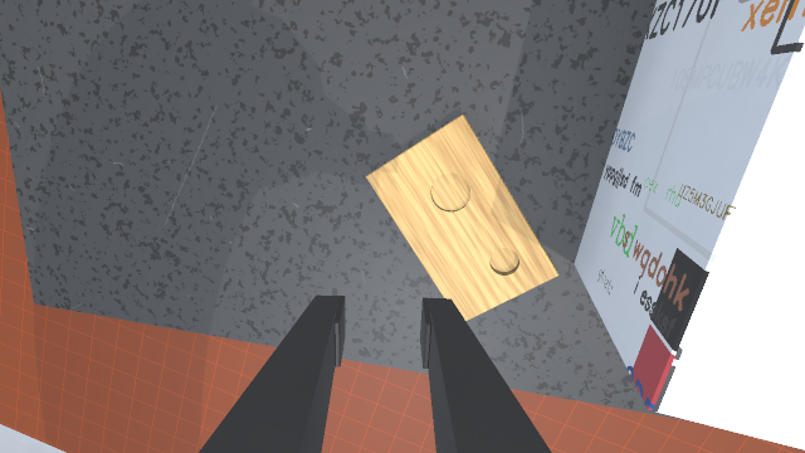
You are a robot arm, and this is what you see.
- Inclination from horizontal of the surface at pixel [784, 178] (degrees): 0
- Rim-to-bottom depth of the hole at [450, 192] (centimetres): 0.3
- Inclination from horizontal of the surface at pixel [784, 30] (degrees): 90
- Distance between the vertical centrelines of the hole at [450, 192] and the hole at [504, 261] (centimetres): 4.5
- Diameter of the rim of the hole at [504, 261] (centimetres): 1.5
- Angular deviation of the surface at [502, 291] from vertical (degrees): 90
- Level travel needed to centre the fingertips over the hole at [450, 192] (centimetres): 2.2
